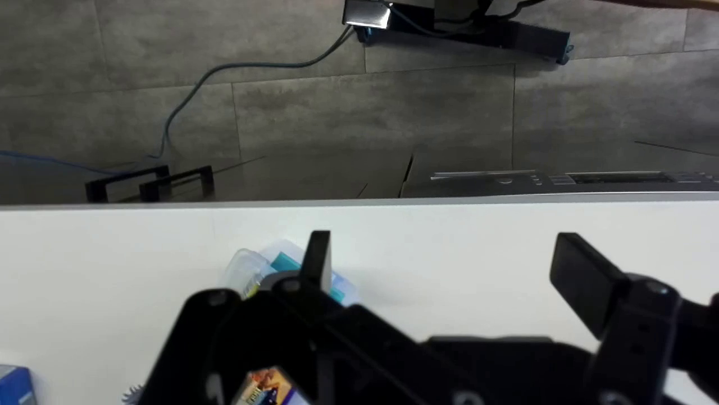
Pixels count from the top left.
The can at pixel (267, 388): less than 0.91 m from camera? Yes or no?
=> yes
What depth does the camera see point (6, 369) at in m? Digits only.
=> 0.673
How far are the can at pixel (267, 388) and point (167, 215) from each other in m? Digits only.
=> 0.269
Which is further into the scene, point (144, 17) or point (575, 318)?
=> point (144, 17)
